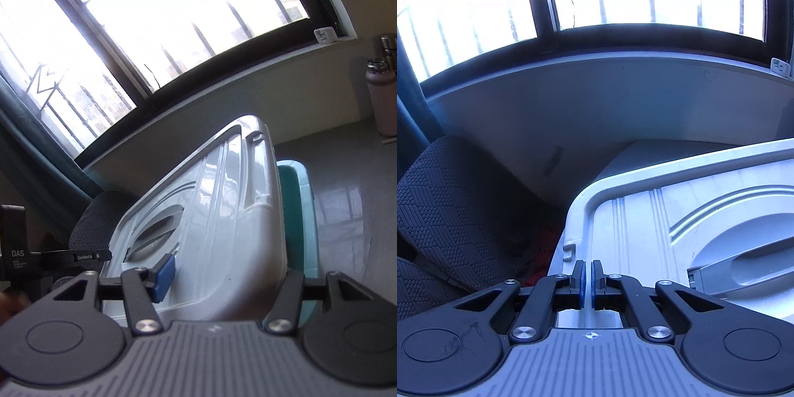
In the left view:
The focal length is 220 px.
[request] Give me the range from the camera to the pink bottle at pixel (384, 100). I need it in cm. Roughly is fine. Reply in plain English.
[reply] In this image, the depth of the pink bottle at pixel (384, 100) is roughly 35 centimeters.
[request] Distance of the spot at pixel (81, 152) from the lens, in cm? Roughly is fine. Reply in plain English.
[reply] The spot at pixel (81, 152) lies at roughly 112 centimeters from the camera.
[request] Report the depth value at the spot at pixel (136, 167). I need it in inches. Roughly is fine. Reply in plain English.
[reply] Along the camera's viewing axis, the spot at pixel (136, 167) is 36 inches out.
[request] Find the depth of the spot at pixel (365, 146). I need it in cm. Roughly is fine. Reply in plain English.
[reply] From the lens, the spot at pixel (365, 146) is about 43 centimeters away.
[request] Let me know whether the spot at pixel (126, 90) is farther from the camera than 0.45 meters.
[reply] Yes
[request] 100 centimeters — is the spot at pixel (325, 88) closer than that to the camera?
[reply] Yes
